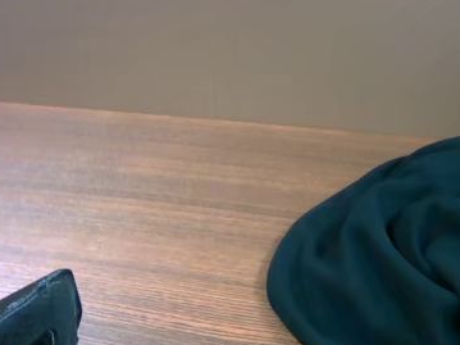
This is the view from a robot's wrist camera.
Q1. from the fingertips, is the black garment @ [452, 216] under 100 millimeters away
A1. nope

